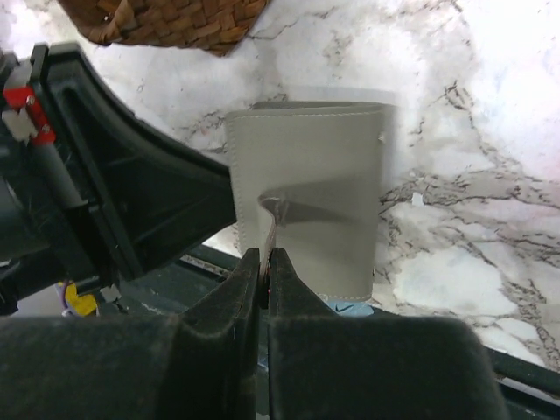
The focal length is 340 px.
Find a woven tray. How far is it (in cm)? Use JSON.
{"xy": [211, 25], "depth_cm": 16.7}
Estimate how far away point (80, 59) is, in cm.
14.3
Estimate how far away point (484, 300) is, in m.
0.173
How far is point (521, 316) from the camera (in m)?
0.166
